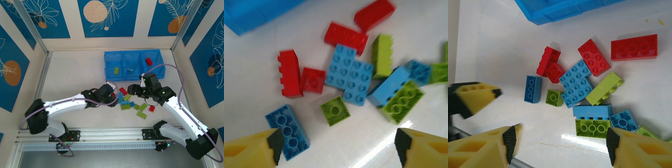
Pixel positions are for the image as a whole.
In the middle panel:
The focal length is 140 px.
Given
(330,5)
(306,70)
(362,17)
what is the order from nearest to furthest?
(306,70), (362,17), (330,5)

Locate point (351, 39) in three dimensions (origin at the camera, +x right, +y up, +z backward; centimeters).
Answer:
(2.4, 6.8, -21.2)

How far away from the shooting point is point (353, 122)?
206mm

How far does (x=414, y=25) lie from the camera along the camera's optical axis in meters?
0.250

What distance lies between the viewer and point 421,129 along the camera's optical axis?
0.213m

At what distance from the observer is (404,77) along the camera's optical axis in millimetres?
195

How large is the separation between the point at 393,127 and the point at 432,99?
0.270 ft

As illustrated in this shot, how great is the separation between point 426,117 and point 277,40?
26.9cm

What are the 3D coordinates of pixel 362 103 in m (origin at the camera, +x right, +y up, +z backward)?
(0.038, -0.028, -0.194)

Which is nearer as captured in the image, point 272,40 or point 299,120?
point 299,120

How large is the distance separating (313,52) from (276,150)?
16.5 cm

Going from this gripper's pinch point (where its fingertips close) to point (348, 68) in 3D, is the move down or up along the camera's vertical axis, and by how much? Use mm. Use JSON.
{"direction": "up", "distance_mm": 58}

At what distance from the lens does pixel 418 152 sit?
0.068 meters

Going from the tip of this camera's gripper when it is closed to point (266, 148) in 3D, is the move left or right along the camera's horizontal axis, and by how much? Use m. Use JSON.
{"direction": "left", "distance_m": 0.040}

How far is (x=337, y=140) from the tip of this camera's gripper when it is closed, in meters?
0.116

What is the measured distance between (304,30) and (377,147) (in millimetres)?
218

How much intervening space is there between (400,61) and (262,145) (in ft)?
0.753

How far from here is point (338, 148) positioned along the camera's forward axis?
197mm

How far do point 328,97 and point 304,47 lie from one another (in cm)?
9.0

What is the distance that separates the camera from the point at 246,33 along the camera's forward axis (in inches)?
8.62

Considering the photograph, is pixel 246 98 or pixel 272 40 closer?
pixel 246 98

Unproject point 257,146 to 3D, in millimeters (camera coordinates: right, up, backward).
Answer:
(-39, -31, -67)

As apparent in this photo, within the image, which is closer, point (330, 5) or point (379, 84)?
point (379, 84)

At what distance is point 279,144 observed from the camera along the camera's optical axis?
9.0 centimetres

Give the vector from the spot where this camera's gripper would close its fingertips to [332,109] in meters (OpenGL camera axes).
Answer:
(-0.006, -0.001, -0.097)

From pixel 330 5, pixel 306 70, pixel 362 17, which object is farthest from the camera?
pixel 330 5

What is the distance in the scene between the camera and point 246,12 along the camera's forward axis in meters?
0.169
